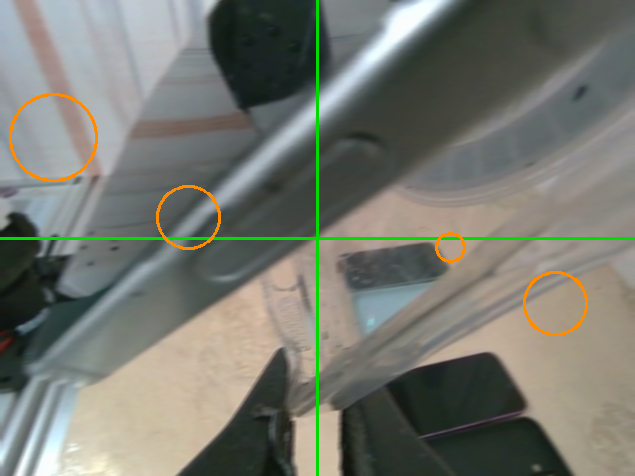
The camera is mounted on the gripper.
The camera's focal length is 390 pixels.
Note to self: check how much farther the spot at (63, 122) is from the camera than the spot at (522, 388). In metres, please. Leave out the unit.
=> 0.222
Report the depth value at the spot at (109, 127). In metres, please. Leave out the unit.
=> 0.661
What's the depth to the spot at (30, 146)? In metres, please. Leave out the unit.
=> 0.662
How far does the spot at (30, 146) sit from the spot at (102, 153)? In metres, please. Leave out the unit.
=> 0.114
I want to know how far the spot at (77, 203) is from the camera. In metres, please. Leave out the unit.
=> 0.649
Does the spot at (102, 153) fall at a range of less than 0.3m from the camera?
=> no
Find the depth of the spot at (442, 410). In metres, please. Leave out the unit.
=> 0.395
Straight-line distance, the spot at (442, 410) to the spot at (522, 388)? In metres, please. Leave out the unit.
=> 0.101
